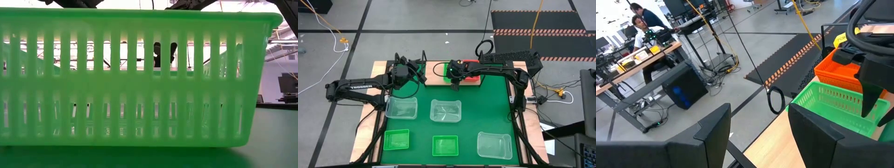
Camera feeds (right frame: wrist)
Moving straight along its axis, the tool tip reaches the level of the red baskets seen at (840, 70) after 313 mm.
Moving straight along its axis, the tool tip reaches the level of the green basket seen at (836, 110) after 216 mm.
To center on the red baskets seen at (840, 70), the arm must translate right.
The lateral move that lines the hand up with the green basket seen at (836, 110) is 201 mm to the right.
